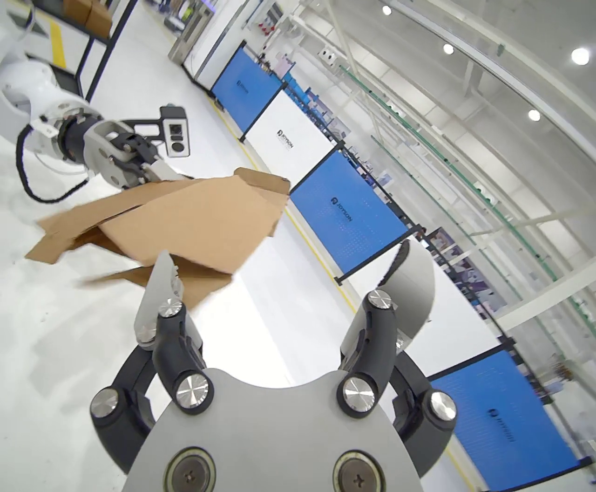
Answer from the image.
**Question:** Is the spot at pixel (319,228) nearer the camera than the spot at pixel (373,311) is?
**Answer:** No

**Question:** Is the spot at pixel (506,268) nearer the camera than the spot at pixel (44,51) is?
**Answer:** No

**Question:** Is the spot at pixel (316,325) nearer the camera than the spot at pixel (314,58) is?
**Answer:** Yes

